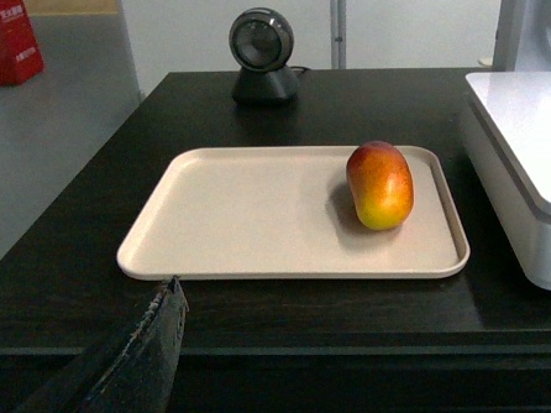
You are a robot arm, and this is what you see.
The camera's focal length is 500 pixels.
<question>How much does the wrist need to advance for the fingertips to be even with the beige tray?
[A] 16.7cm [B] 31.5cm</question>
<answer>B</answer>
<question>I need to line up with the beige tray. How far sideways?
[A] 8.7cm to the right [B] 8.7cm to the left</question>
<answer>B</answer>
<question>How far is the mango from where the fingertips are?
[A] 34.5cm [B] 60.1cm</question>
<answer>A</answer>
